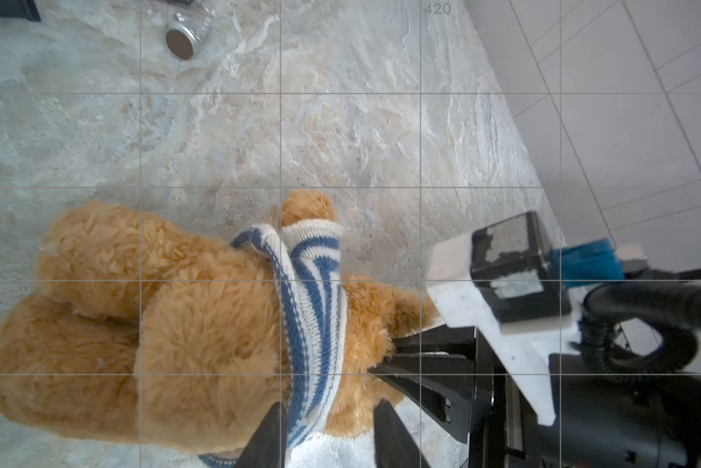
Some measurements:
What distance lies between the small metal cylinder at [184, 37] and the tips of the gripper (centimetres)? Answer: 31.8
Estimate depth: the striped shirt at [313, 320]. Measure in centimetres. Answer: 15.6
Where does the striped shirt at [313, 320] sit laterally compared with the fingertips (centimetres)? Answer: left: 0.8
